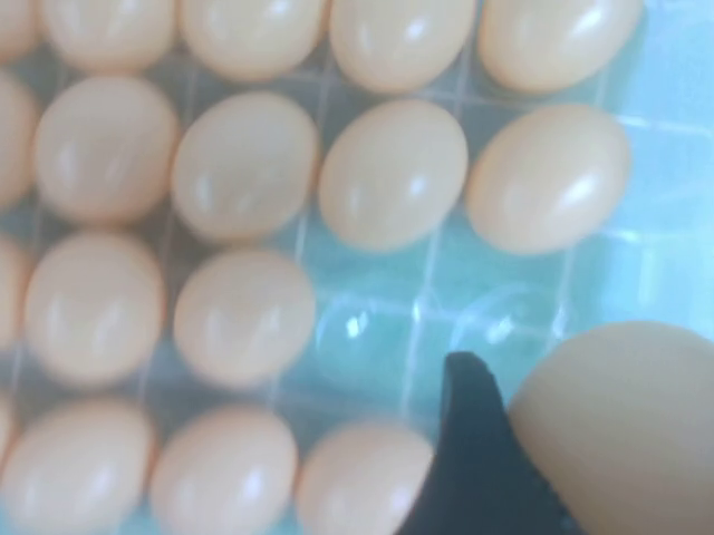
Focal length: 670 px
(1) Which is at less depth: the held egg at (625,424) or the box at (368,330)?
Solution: held egg
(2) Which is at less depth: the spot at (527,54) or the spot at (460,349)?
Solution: spot at (527,54)
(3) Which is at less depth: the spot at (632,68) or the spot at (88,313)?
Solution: spot at (88,313)
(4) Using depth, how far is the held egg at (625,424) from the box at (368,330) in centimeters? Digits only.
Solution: 15.3
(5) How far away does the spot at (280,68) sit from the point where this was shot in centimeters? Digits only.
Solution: 23.2
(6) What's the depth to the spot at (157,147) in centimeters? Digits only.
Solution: 21.4
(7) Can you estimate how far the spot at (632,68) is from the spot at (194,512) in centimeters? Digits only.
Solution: 21.2
